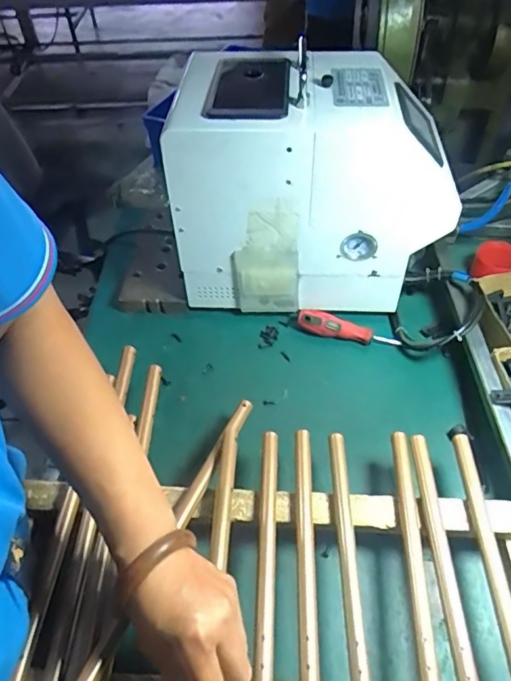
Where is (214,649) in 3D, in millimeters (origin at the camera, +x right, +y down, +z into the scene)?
(-28, 213, 358)

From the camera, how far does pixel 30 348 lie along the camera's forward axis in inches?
15.41

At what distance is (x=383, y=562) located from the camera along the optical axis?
1.750ft

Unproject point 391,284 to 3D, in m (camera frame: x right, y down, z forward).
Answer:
(0.186, -0.077, 0.710)

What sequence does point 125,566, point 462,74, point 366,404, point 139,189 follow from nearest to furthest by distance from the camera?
1. point 125,566
2. point 366,404
3. point 462,74
4. point 139,189

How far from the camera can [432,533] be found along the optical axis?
1.630ft

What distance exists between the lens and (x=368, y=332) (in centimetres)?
71.4

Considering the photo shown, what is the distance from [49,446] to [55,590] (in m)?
0.158

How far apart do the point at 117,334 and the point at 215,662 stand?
50.1 cm

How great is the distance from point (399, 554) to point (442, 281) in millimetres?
386

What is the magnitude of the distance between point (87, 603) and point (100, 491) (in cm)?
13.5

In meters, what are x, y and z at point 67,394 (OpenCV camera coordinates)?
(-0.145, 0.042, 0.401)

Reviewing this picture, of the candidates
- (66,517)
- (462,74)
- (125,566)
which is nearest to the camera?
(125,566)

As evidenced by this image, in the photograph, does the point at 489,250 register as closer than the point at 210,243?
No

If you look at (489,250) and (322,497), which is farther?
(489,250)

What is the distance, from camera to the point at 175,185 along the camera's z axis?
24.23 inches

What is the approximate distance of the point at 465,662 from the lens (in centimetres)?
41.1

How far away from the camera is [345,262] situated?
697 millimetres

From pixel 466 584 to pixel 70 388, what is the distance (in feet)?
1.383

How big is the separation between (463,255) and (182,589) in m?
0.705

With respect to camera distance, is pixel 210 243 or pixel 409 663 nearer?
pixel 409 663

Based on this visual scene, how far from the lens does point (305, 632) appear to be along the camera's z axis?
0.431 meters

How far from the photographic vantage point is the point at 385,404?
65.4 cm
